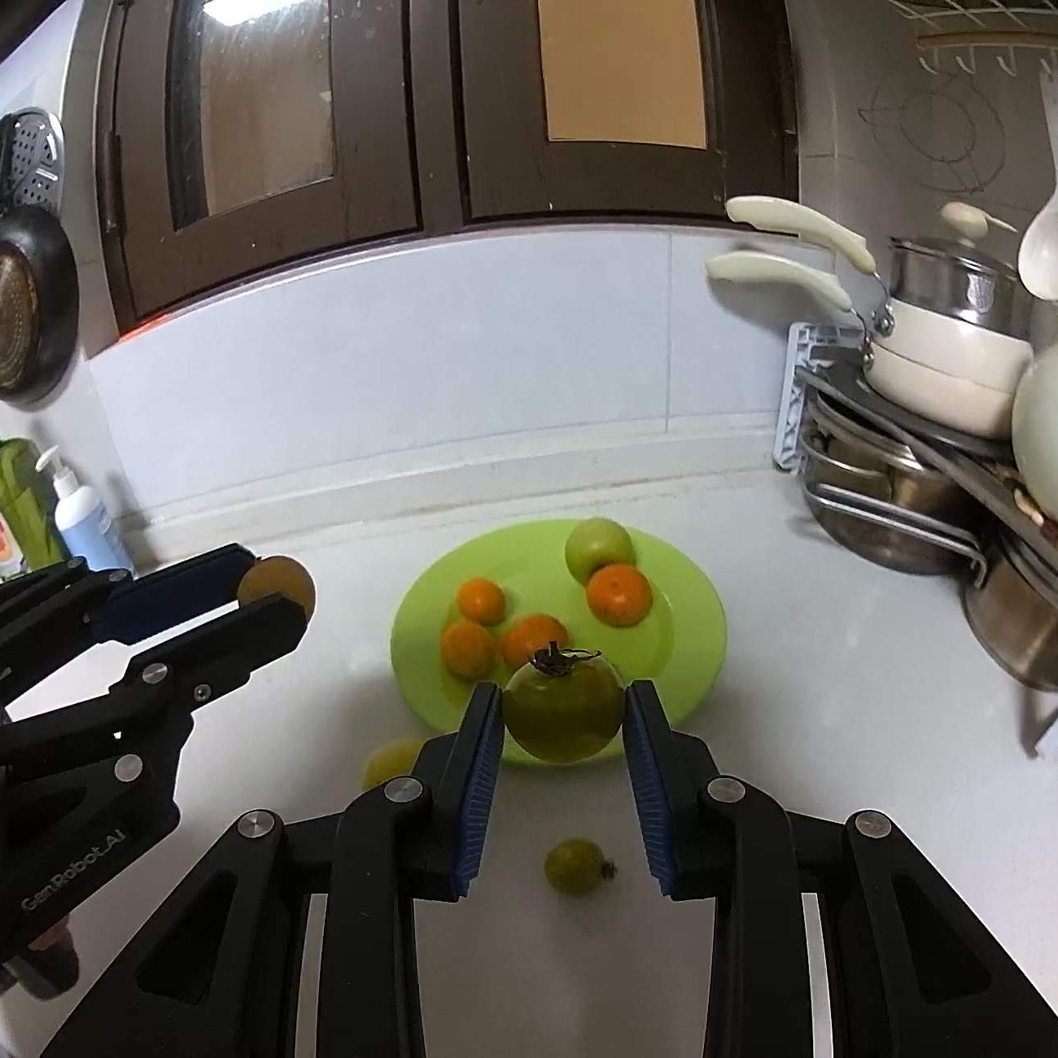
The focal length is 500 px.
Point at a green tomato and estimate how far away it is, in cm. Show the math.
Position in the image: (562, 706)
Endpoints: (522, 747), (607, 661)
Apparent size = √((607 − 522)² + (747 − 661)²) = 121 px
True size ≈ 2.9 cm
Depth = focal length × true size ÷ apparent size = 500 × 2.9 ÷ 121 = 12.0 cm
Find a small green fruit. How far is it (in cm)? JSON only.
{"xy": [576, 865], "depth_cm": 19.6}
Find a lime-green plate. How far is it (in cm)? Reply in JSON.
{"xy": [675, 648], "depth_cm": 31.3}
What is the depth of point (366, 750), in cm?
27.2
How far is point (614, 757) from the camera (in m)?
0.266
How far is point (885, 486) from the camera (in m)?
0.334
